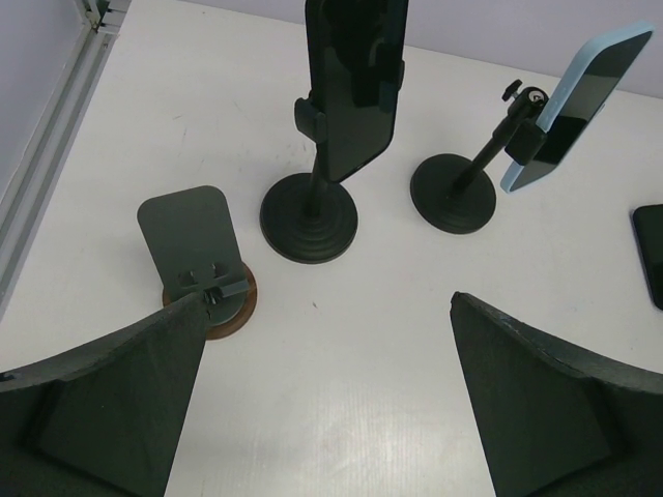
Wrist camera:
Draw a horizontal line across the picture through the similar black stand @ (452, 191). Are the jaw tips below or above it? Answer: The jaw tips appear below the similar black stand @ (452, 191) in the picture.
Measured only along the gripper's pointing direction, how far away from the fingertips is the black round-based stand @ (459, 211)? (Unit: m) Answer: The black round-based stand @ (459, 211) is 0.273 m ahead.
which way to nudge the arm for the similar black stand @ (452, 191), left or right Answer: I'd say right.
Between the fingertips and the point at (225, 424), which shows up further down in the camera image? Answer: The point at (225, 424) is further down in the camera image.
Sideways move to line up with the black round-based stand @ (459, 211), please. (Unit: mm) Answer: It's 154 mm to the right.
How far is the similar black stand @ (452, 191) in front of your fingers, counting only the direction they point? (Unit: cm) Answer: Approx. 29.8 cm.
